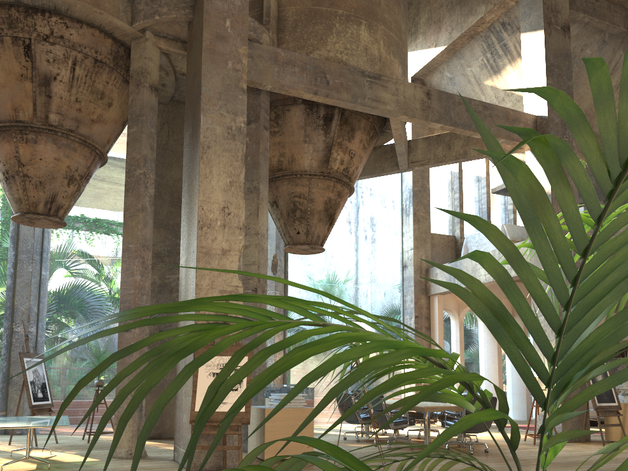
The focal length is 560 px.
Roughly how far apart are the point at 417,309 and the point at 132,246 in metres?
8.42

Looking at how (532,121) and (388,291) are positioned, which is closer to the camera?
(532,121)

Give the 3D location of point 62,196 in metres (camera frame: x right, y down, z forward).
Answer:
(-4.04, -0.62, 9.13)

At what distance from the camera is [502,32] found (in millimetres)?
13711

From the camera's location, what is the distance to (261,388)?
1.35ft

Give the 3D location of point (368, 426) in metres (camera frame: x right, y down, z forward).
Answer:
(1.06, 3.71, 10.51)

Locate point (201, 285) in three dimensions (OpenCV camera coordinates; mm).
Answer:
(-1426, 635, 7052)

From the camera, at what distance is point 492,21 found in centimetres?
1374

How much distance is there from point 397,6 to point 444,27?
4253 millimetres

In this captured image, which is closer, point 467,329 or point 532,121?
point 532,121

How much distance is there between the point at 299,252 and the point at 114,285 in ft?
132

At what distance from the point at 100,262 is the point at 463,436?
45.1 m

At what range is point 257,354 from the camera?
470 millimetres

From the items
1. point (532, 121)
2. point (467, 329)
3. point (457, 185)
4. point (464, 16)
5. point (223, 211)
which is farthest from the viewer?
point (467, 329)

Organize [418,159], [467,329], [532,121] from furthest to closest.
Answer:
[467,329], [418,159], [532,121]

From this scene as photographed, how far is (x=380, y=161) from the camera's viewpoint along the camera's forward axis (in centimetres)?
1288

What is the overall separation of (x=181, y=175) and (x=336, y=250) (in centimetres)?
4342

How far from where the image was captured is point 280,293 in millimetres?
13480

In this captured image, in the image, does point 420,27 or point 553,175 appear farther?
point 420,27

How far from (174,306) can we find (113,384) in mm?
108

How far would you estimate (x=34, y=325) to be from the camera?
11112 millimetres

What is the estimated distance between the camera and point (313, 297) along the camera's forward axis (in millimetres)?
55125

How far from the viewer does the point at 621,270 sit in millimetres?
487
